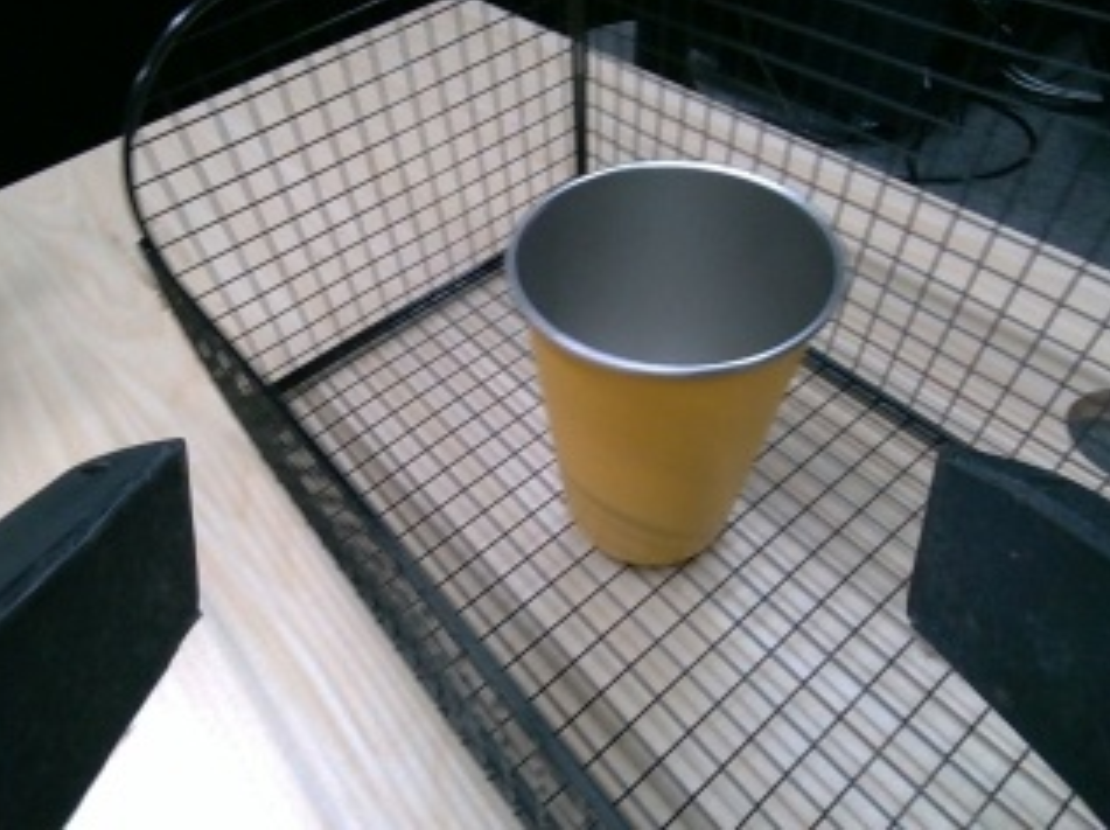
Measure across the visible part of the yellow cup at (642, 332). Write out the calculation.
Physical size ~ 10.6 cm
Edge pixels: (564, 485), (726, 171)
Size in pixels = sqrt((726 - 564)**2 + (485 - 171)**2) = 353 px
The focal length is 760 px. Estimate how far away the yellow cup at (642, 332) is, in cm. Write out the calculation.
Distance from the camera = focal length * physical size / size in pixels = 760 * 10.6 / 353 = 22.8 cm
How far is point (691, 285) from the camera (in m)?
0.25
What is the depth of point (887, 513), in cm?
27.4
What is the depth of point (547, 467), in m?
0.31
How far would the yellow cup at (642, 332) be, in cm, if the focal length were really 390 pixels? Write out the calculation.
Distance from the camera = focal length * physical size / size in pixels = 390 * 10.6 / 353 = 11.7 cm
